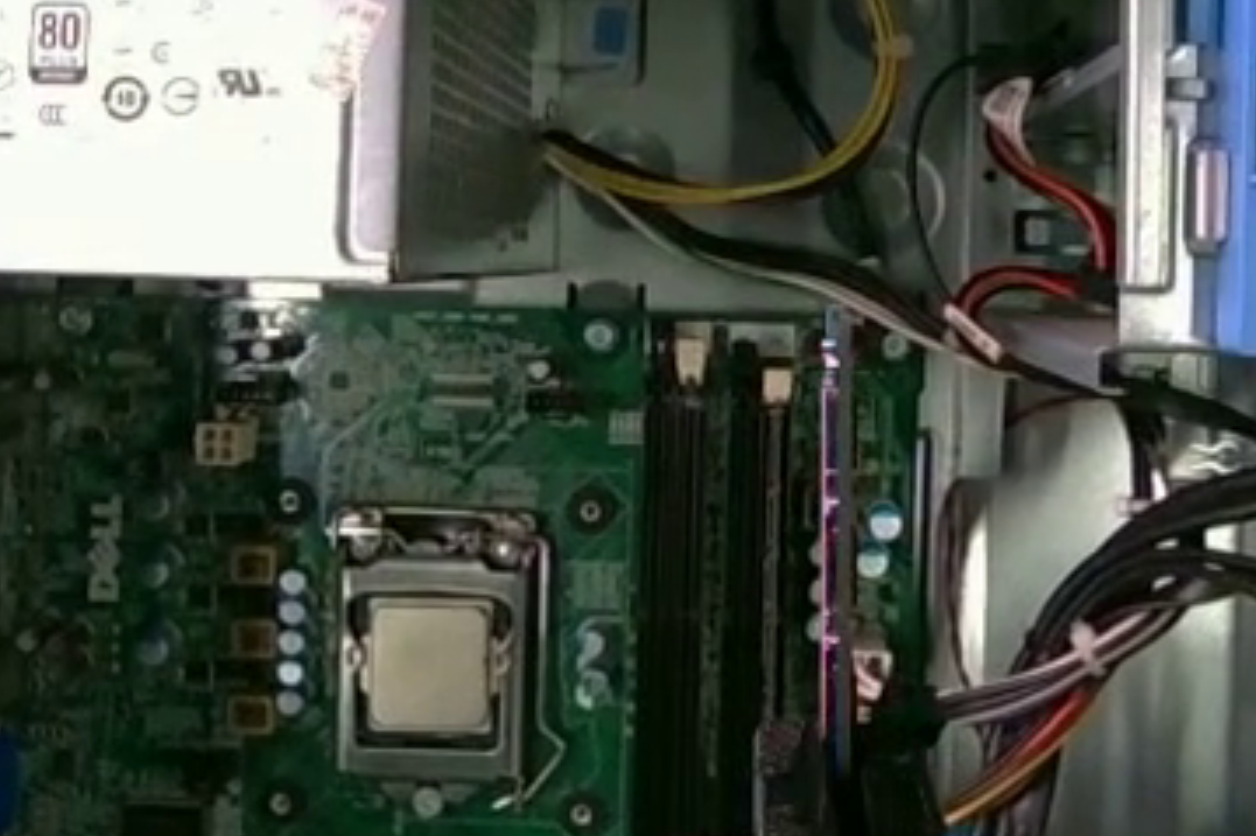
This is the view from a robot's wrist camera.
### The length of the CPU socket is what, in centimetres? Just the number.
6.6

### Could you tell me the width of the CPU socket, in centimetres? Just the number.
4.7

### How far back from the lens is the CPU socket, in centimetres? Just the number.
33.8

